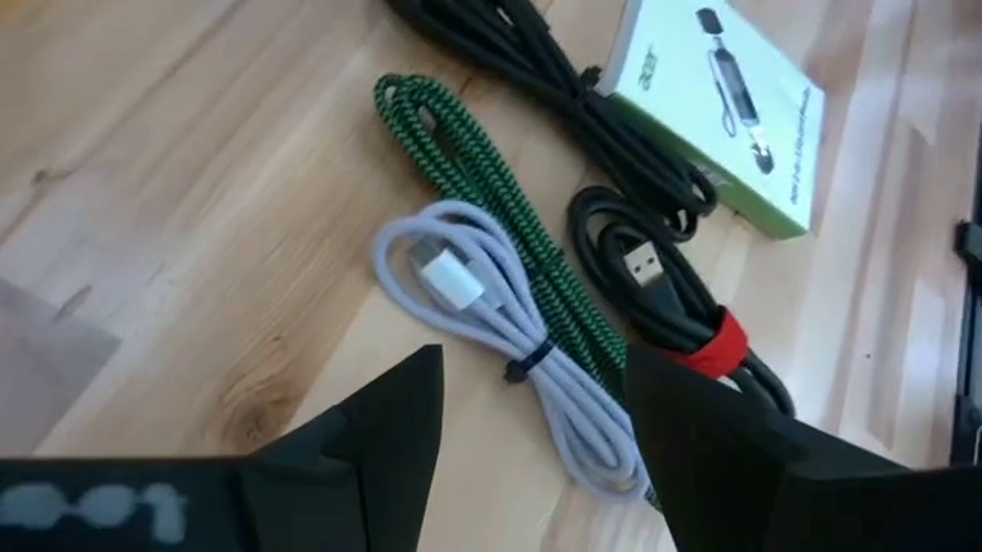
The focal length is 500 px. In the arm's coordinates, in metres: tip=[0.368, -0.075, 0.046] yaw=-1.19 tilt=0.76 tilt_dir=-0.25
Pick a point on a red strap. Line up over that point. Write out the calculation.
Red strap: pixel (714, 361)
Going straight down, the gripper lands at: (448, 378)
Error right in the picture ≈ 0.087 m
Error up in the picture ≈ 0.006 m
Picture right, in the arm's axes = (cos(yaw), sin(yaw)) = (cos(-1.19), sin(-1.19)) = (0.372, -0.928)
Picture up, in the arm's axes = (-sin(yaw), cos(yaw)) = (0.928, 0.372)
Move = error right × picture right + error up × picture up = 0.087 × (0.372, -0.928) + 0.006 × (0.928, 0.372) = (0.038, -0.079) m
New position = tip + move = (0.368, -0.075) + (0.038, -0.079) = (0.406, -0.154) m
Length of the move = √(0.038² + (-0.079)²) = 0.088 m
Lined up before moving (within 0.02 m)? 0.088 ≥ 0.02, so no
